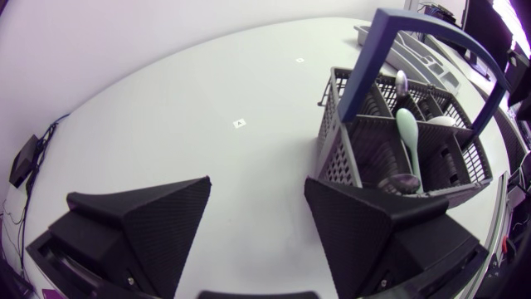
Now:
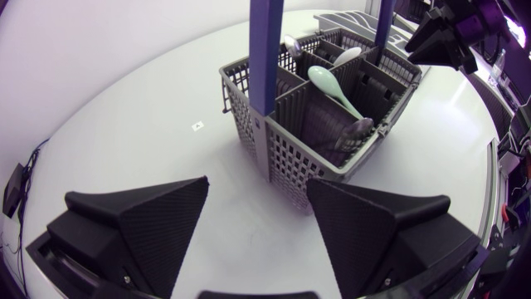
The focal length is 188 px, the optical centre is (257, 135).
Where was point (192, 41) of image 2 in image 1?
[232, 35]
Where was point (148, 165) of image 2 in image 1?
[183, 157]
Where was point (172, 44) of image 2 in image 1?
[210, 35]
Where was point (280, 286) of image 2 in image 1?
[308, 290]
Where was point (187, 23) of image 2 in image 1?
[228, 16]
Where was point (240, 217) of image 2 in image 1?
[278, 221]
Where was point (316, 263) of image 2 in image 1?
hidden
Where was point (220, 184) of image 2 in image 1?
[260, 186]
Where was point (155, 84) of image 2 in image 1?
[193, 73]
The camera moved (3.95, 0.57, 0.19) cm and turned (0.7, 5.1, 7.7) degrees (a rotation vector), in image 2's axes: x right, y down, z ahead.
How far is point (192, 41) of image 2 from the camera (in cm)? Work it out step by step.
Match in image 1: (232, 35)
Lens distortion: too large to triangulate
Estimated depth ≈ 52.4 cm
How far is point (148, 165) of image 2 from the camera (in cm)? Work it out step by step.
Match in image 1: (183, 157)
Lens distortion: too large to triangulate
Estimated depth ≈ 25.2 cm
